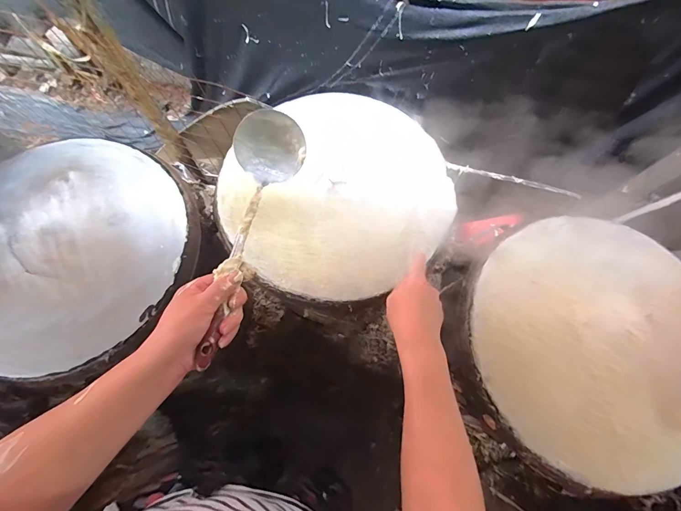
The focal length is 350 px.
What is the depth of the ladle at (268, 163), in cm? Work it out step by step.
Edges: (250, 111), (205, 368)
Actual span ≈ 32.4 cm
Span in pixels = √((250 − 205)² + (368 − 111)²) = 261 px
Depth = focal length × actual span / span in pixels = 350 × 32.4 / 261 = 43.4 cm
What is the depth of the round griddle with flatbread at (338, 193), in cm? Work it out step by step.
Edges: (216, 196), (456, 197)
Actual span ≈ 40.0 cm
Span in pixels = √((456 − 216)² + (197 − 196)²) = 240 px
Depth = focal length × actual span / span in pixels = 350 × 40.0 / 240 = 58.3 cm
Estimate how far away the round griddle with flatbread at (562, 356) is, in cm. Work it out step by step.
Edges: (585, 218), (587, 487)
Actual span ≈ 38.9 cm
Span in pixels = √((587 − 585)² + (487 − 218)²) = 269 px
Depth = focal length × actual span / span in pixels = 350 × 38.9 / 269 = 50.6 cm
